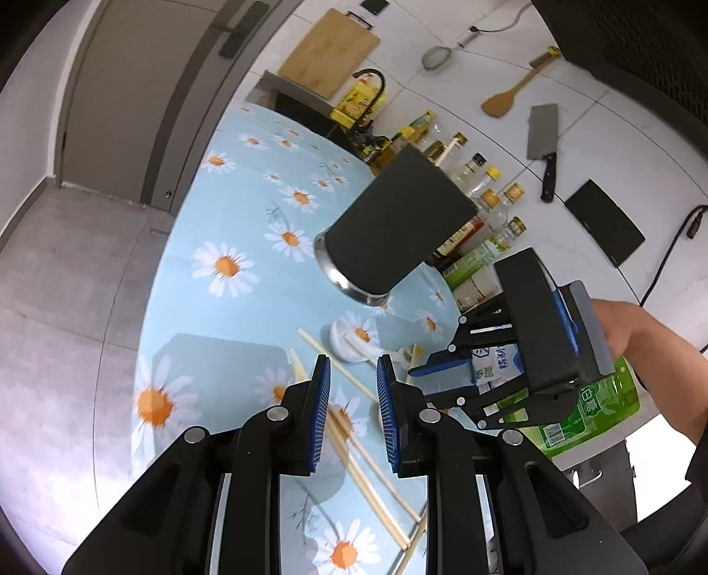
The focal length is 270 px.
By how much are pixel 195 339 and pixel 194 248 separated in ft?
0.283

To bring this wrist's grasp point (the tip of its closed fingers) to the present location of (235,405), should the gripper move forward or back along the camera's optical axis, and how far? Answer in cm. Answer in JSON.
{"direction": "forward", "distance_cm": 2.4}

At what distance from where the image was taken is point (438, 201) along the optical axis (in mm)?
235

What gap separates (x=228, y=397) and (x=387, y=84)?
127.8 centimetres

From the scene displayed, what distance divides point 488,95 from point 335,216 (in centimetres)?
68.1

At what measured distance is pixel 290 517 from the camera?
0.414 feet

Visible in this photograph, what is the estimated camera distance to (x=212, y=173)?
276mm

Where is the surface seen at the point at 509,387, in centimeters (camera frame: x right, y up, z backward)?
(12.5, -7.5, -19.0)

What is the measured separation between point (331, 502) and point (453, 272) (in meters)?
0.474

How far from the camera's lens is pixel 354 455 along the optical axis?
18.6 cm

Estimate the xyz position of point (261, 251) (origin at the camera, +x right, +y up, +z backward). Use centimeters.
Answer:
(-9.3, 4.4, -25.7)

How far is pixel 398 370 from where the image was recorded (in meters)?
0.279

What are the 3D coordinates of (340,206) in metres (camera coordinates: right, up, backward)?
(-0.026, 0.148, -0.438)

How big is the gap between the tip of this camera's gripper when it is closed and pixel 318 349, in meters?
0.107

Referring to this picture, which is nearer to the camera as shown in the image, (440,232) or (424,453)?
(424,453)

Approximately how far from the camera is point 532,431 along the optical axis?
0.330m

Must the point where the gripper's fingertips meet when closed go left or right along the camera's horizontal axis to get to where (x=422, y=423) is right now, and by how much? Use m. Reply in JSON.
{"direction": "right", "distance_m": 0.020}

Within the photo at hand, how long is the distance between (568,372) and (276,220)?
1.031ft

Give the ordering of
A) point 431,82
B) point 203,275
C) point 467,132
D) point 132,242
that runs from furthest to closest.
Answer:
point 132,242 → point 431,82 → point 467,132 → point 203,275

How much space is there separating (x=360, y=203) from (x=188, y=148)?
1.181 metres

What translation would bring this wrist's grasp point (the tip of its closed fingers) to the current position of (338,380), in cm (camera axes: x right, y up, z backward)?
(-1.4, -3.7, -9.4)

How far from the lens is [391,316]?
0.338 meters

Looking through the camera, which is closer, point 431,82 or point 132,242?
point 431,82

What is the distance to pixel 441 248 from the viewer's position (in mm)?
518

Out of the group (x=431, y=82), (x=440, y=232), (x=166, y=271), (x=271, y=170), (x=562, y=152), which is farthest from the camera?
(x=431, y=82)

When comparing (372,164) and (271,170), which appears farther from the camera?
(372,164)

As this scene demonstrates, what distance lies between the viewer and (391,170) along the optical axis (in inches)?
9.86
